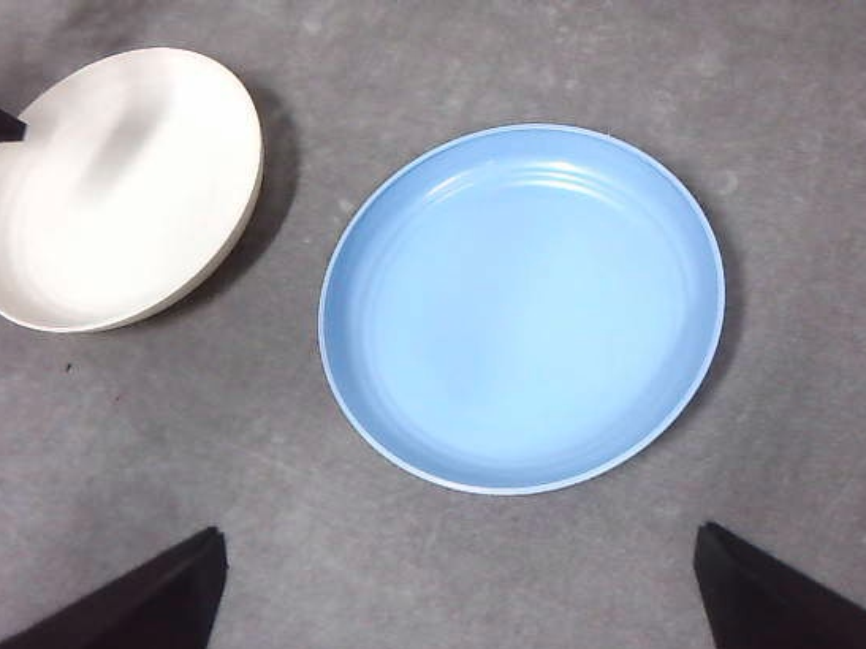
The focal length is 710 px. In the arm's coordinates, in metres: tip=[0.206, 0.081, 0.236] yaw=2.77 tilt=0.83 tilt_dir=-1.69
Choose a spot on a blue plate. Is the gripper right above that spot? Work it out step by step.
Blue plate: pixel (523, 293)
Going straight down, the gripper lands at: (586, 645)
Offset right in the picture ≈ -0.020 m
Offset up in the picture ≈ 0.173 m
Picture right, in the arm's axes = (cos(yaw), sin(yaw)) = (cos(2.77), sin(2.77)) = (-0.932, 0.363)
Picture up, in the arm's axes = (-sin(yaw), cos(yaw)) = (-0.363, -0.932)
Move = offset right * picture right + offset up * picture up = -0.020 * (-0.932, 0.363) + 0.173 * (-0.363, -0.932) = (-0.044, -0.168) m
New position = tip + move = (0.206, 0.081) + (-0.044, -0.168) = (0.162, -0.087) m
Distance to move = sqrt((-0.044)^2 + (-0.168)^2) = 0.174 m
Lined up (within 0.02 m)? 0.174 >= 0.02, so no
